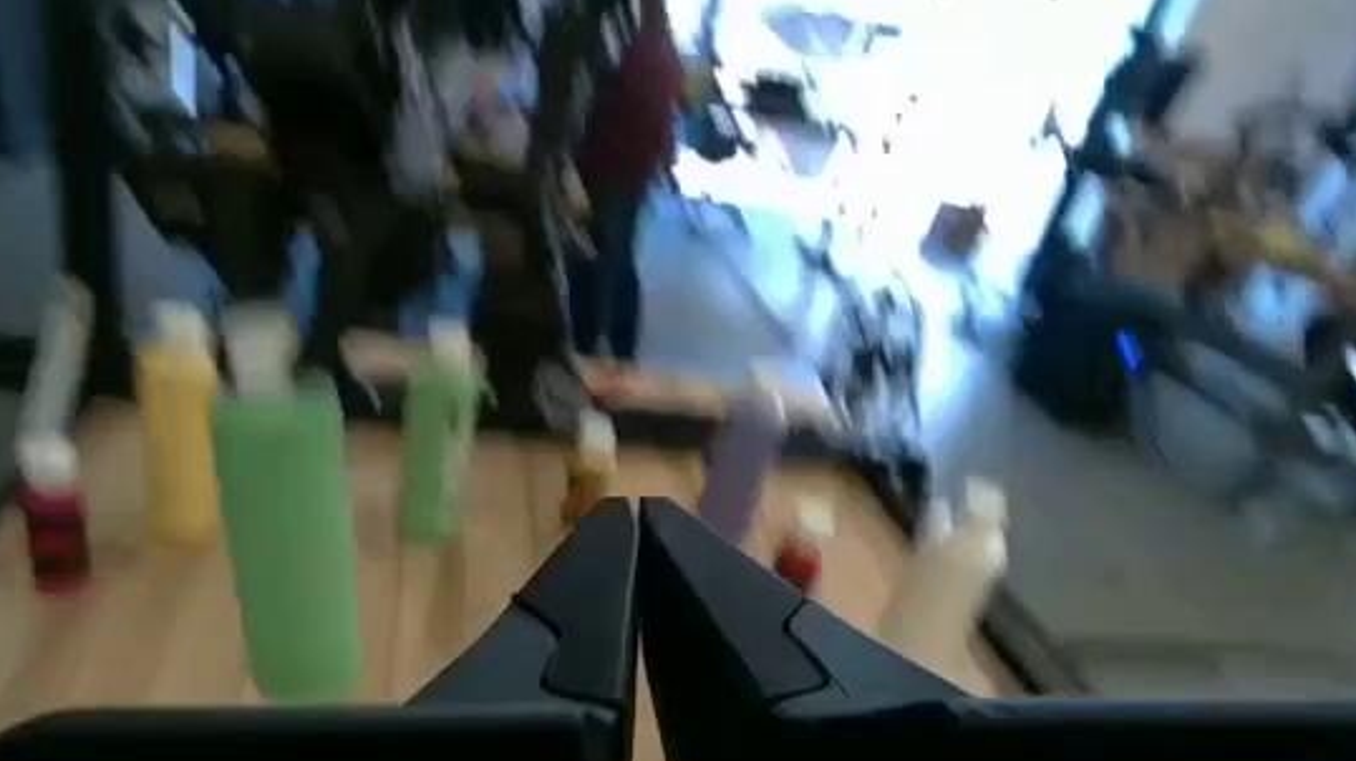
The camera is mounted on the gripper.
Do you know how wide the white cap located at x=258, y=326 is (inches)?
1.0
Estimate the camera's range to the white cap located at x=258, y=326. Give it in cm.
31.2
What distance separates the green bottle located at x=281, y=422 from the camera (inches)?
11.9
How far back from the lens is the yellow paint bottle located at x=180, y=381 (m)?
0.517
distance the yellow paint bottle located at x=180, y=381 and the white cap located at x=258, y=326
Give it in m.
0.243
